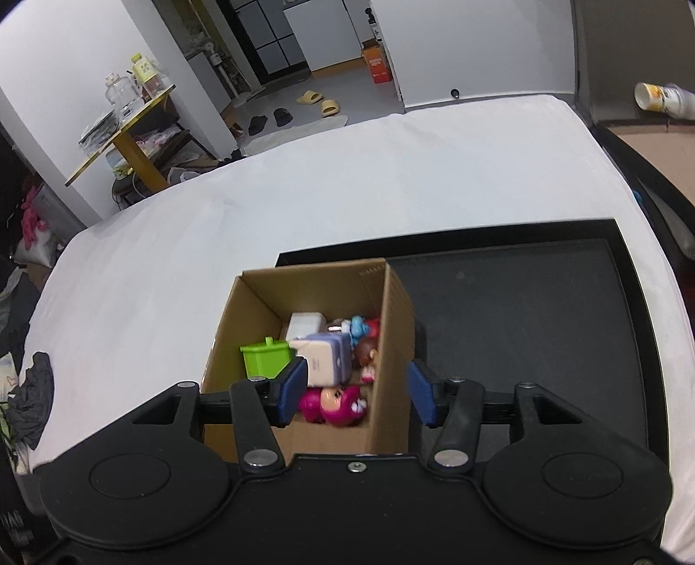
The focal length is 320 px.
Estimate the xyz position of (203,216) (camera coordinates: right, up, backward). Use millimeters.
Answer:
(-317, 148, -612)

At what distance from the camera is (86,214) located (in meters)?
1.323

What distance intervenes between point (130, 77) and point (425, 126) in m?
1.177

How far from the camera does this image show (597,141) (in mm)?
384

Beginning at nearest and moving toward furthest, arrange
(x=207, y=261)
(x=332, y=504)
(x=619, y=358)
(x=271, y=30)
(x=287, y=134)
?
(x=332, y=504) < (x=619, y=358) < (x=207, y=261) < (x=287, y=134) < (x=271, y=30)

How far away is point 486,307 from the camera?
0.304m

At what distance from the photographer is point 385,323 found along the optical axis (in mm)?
221

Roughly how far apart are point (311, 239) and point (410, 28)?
1239mm

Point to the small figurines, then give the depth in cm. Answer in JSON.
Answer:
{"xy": [363, 335], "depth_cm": 29.9}

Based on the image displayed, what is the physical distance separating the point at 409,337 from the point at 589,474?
0.735 feet

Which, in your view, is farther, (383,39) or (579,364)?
(383,39)

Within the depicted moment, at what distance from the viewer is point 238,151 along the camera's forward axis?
5.855ft

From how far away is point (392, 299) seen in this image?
24.1 cm

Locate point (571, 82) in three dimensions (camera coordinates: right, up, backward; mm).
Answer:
(1043, 995, -1078)

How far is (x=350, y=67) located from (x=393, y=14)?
134.8 cm

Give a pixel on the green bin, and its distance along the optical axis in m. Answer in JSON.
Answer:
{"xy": [265, 359], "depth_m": 0.267}

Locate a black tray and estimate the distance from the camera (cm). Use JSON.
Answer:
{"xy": [521, 304], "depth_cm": 29.1}

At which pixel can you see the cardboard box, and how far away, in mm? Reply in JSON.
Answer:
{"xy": [393, 330], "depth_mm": 235}

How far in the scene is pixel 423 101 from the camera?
1.377 meters

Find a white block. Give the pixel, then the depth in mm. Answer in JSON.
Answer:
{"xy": [305, 324], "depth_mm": 328}

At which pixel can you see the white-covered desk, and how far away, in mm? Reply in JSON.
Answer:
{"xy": [304, 196], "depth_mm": 523}

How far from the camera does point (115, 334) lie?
1.650ft

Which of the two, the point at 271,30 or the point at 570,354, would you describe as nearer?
the point at 570,354
